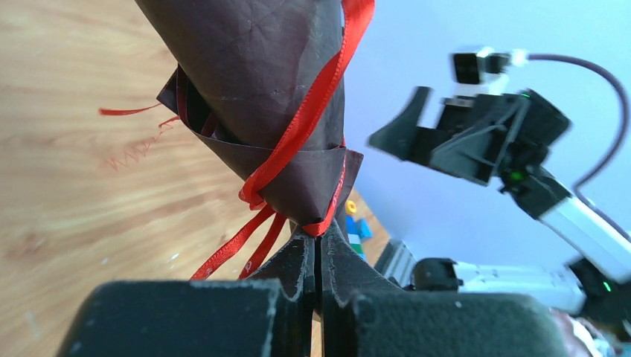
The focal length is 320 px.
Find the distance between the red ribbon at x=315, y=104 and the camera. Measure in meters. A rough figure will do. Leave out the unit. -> 0.09
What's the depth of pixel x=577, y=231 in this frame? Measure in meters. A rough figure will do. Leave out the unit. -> 0.46
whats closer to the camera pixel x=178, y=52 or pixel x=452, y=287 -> pixel x=178, y=52
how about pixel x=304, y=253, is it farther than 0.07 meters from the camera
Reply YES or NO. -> YES
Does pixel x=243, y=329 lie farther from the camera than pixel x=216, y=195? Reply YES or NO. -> NO
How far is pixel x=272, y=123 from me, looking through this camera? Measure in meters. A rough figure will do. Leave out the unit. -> 0.09
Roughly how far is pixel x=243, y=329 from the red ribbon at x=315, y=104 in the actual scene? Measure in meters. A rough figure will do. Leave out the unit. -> 0.07
